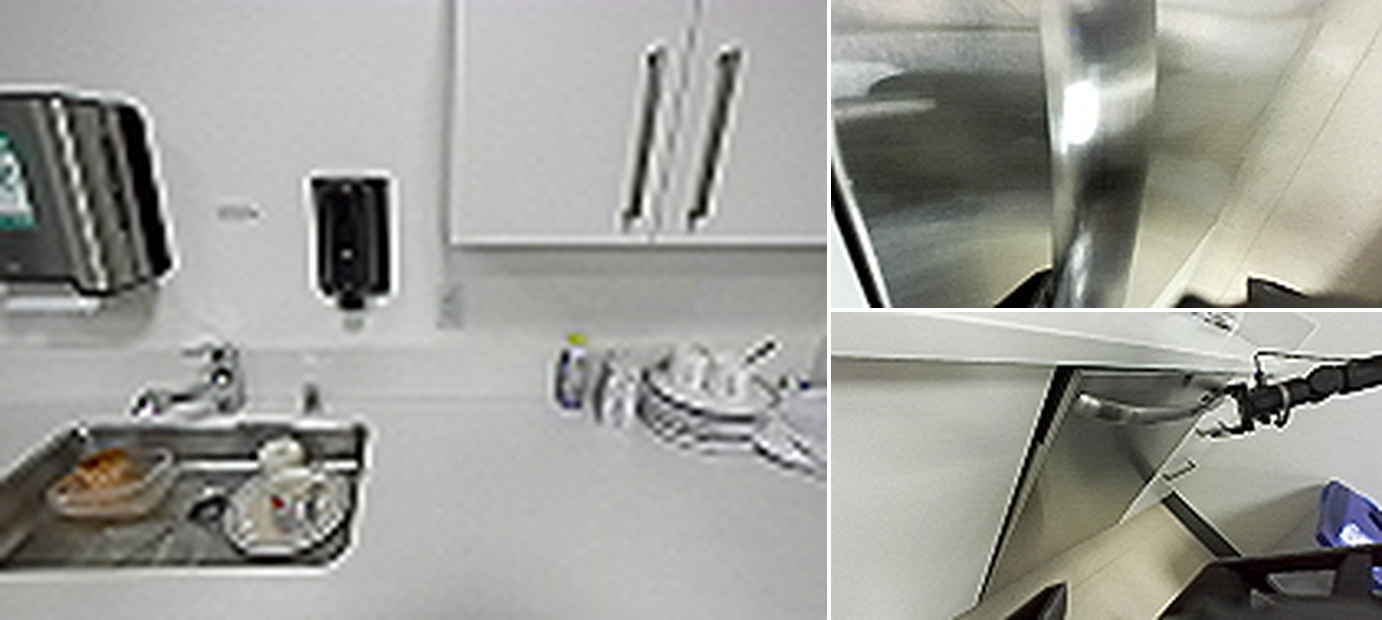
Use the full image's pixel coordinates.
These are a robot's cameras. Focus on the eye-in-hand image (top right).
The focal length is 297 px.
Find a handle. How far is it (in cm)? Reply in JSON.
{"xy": [1098, 142], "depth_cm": 10.2}
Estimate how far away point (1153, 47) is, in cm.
10.8
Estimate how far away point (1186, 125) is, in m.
0.284
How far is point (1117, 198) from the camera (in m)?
0.114
